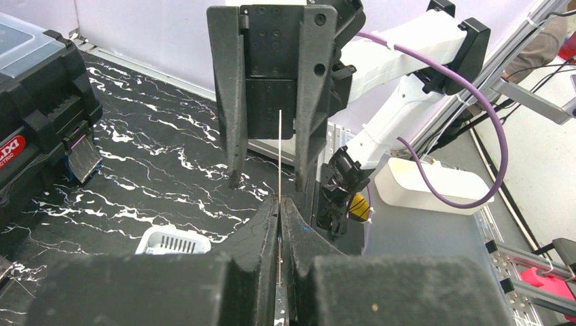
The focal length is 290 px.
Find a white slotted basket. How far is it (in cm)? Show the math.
Pixel: (164, 240)
Endpoints: (140, 240), (209, 240)
Size in pixels = 209 - 140 = 69 px
Real size ~ 10.6 cm
Distance = focal length * real size / size in pixels = 290 * 10.6 / 69 = 44.6 cm
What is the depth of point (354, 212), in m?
0.710
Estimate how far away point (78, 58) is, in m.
0.453
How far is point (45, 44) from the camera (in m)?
0.425
